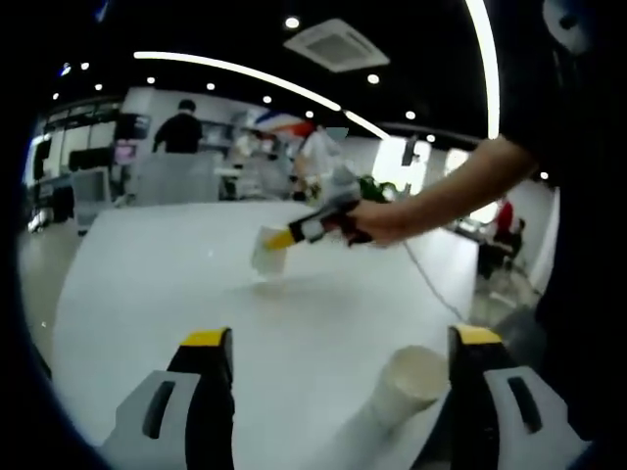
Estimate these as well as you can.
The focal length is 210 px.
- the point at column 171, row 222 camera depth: 61 cm.
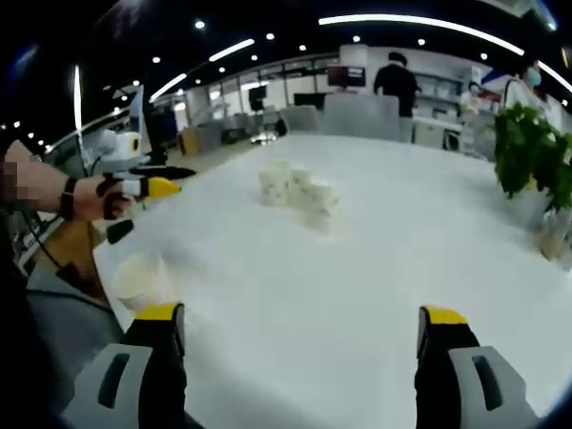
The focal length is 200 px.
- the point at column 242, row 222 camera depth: 41 cm.
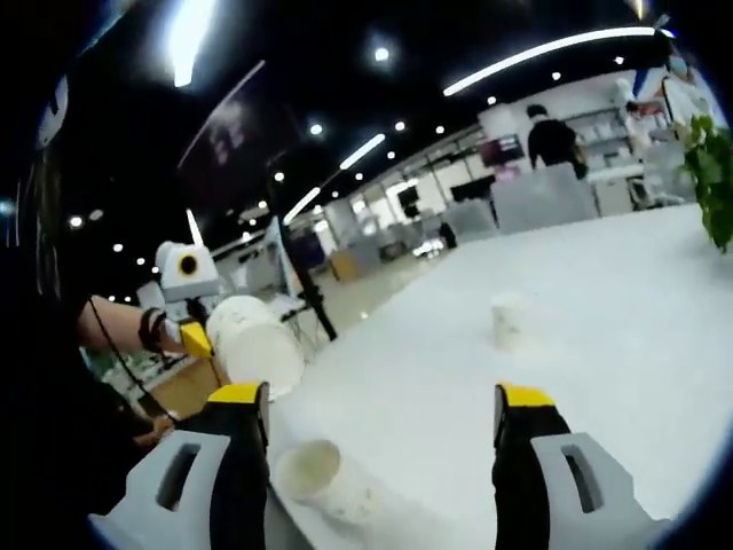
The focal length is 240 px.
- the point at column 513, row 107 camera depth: 329 cm.
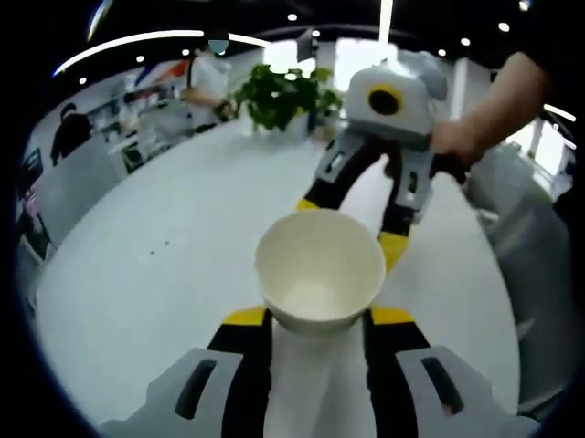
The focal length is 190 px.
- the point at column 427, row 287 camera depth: 22 cm.
